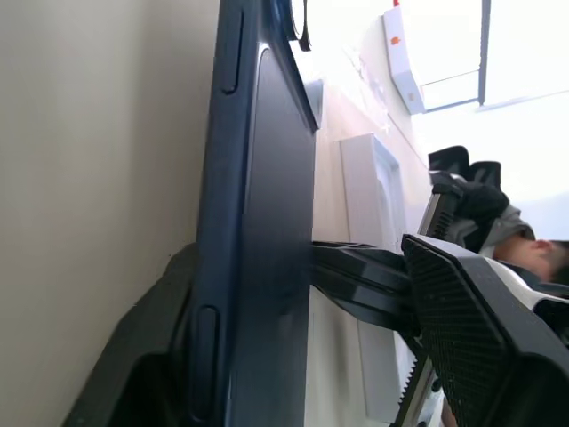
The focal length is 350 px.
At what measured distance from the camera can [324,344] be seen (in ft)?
0.56

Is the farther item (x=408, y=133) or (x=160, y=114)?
(x=408, y=133)

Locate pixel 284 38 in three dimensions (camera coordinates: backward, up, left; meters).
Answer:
(-0.104, 0.053, 0.000)

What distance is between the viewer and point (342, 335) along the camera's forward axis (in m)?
0.20

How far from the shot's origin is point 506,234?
1.11m

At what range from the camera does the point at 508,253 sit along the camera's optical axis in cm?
108.3

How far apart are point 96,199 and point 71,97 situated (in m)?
0.02

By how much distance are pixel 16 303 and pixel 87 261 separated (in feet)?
0.04

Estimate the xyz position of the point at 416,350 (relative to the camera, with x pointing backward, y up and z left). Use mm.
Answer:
(-161, -63, -61)

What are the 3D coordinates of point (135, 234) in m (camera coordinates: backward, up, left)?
(-0.081, -0.005, 0.034)

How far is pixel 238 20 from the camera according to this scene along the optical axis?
0.250 ft

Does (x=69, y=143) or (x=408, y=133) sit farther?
(x=408, y=133)

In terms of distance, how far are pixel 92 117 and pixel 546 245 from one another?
49.22 inches

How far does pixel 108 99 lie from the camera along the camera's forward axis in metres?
0.08

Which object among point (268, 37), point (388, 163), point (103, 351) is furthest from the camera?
point (388, 163)

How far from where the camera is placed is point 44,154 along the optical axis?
0.07 meters

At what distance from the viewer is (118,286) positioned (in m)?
0.07

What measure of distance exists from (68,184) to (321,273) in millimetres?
105

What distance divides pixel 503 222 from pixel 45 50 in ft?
4.20

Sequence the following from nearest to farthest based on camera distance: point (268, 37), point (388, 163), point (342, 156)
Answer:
point (268, 37)
point (342, 156)
point (388, 163)

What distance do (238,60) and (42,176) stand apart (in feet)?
0.15

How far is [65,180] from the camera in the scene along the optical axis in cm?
7.0

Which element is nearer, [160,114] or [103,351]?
[103,351]
